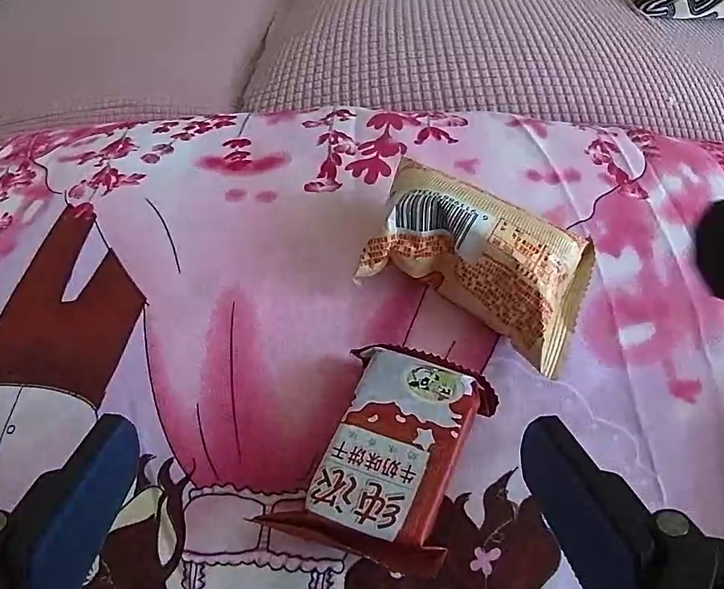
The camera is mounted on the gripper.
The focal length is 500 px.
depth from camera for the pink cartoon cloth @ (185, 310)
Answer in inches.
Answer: 7.9 inches.
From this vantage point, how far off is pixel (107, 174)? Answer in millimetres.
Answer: 258 millimetres.
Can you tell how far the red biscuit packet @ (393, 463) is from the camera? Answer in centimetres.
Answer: 14.8 centimetres.
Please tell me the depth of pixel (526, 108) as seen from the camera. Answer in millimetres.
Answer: 294 millimetres.
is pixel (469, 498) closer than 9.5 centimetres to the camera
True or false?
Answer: False.
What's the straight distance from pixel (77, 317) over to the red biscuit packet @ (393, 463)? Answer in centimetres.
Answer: 15.2 centimetres.
